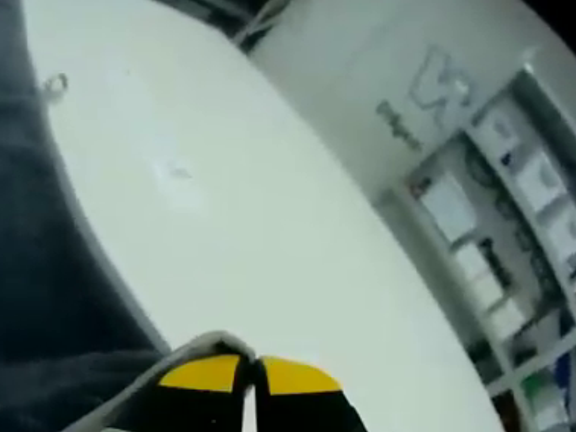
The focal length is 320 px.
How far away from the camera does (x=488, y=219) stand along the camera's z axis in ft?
6.803

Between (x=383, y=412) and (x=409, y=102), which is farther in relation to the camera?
(x=409, y=102)

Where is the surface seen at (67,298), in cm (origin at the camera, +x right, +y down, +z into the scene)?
(-13.1, 5.2, 15.7)

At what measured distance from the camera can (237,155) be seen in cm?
44.5

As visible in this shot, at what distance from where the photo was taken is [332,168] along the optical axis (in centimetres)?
74.7

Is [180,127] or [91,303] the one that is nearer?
[91,303]

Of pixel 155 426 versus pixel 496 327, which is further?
pixel 496 327

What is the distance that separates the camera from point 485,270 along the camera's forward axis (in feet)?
5.935

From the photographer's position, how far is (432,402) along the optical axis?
0.418 m

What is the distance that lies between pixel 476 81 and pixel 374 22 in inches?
36.54

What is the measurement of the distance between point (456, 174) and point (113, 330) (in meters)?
2.435

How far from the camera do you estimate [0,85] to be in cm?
19.0

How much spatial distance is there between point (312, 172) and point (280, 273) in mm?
317

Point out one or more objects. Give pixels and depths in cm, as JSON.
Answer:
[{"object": "white table", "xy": [237, 210], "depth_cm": 36.0}]

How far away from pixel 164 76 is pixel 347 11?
2.428m

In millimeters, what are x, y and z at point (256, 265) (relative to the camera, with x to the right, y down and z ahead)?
(-32, 50, 324)

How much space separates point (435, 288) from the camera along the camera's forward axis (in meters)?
2.232

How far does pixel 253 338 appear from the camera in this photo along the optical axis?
0.257m
